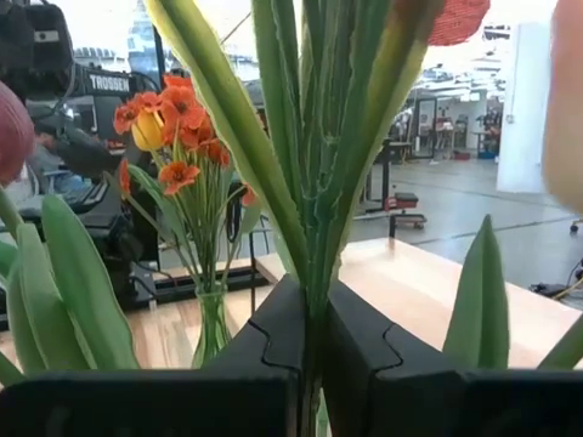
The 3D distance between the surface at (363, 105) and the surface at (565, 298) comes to 3.16 m.
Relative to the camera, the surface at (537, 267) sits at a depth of 3.05 m.
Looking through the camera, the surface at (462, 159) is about 5.27 m away.
